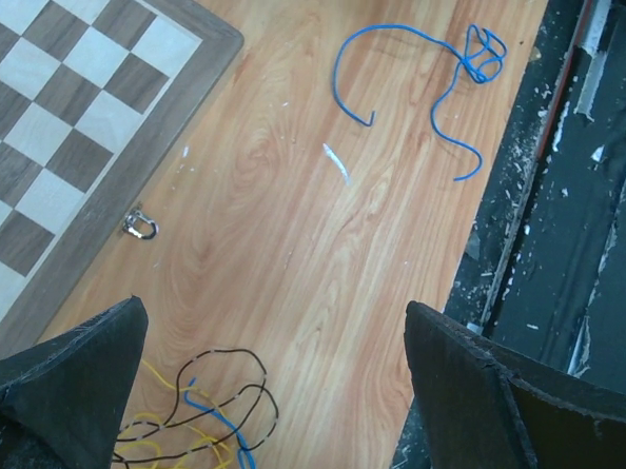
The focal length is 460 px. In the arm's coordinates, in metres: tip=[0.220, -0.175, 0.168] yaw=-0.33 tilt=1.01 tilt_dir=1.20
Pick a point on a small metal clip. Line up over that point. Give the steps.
Small metal clip: at (136, 216)
Going straight down, the gripper lands at: (255, 311)
Offset right in the picture ≈ -0.080 m
Offset up in the picture ≈ 0.060 m
Picture right, in the arm's axes = (cos(yaw), sin(yaw)) = (cos(-0.33), sin(-0.33)) = (0.946, -0.324)
Picture up, in the arm's axes = (-sin(yaw), cos(yaw)) = (0.324, 0.946)
Move = offset right × picture right + offset up × picture up = -0.080 × (0.946, -0.324) + 0.060 × (0.324, 0.946) = (-0.056, 0.083) m
New position = tip + move = (0.220, -0.175) + (-0.056, 0.083) = (0.164, -0.092) m
Distance to move = √((-0.056)² + 0.083²) = 0.100 m
Lined up before moving (within 0.02 m)? 0.100 ≥ 0.02, so no
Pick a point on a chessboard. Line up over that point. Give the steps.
Chessboard: at (10, 105)
Going straight down, the gripper lands at: (255, 311)
Offset right in the picture ≈ -0.155 m
Offset up in the picture ≈ 0.123 m
Picture right, in the arm's axes = (cos(yaw), sin(yaw)) = (cos(-0.33), sin(-0.33)) = (0.946, -0.324)
Picture up, in the arm's axes = (-sin(yaw), cos(yaw)) = (0.324, 0.946)
Move = offset right × picture right + offset up × picture up = -0.155 × (0.946, -0.324) + 0.123 × (0.324, 0.946) = (-0.107, 0.167) m
New position = tip + move = (0.220, -0.175) + (-0.107, 0.167) = (0.113, -0.008) m
Distance to move = √((-0.107)² + 0.167²) = 0.198 m
Lined up before moving (within 0.02 m)? 0.198 ≥ 0.02, so no
